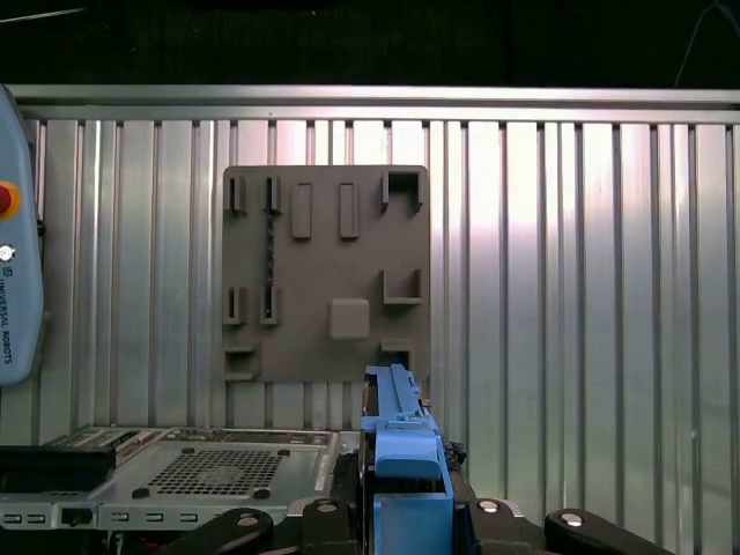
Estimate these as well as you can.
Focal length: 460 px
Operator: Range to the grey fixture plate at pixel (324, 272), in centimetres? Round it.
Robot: ~45 centimeters.
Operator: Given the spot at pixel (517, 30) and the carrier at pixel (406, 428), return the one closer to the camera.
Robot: The carrier at pixel (406, 428).
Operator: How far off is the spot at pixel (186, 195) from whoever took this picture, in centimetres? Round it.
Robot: ~47 centimeters.
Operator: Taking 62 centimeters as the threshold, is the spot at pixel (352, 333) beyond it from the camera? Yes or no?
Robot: No.
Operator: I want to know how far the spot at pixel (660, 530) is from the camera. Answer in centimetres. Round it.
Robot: ~46 centimeters.
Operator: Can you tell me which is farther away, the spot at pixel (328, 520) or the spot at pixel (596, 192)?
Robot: The spot at pixel (596, 192).
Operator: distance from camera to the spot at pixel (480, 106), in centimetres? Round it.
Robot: ~47 centimeters.
